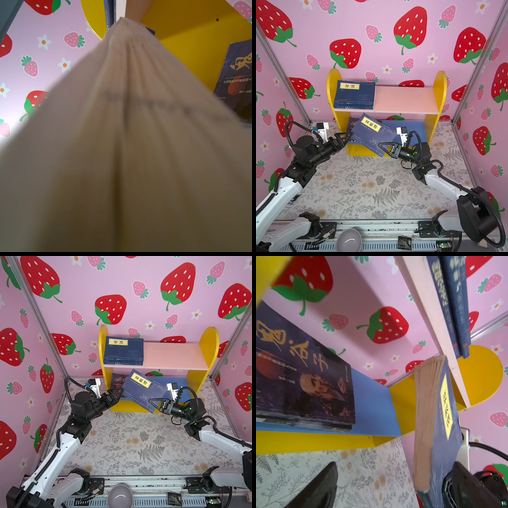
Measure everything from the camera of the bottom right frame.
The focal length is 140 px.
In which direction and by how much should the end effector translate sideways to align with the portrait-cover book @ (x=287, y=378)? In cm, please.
left 16.2cm
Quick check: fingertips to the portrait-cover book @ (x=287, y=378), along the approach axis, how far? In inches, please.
5.4in
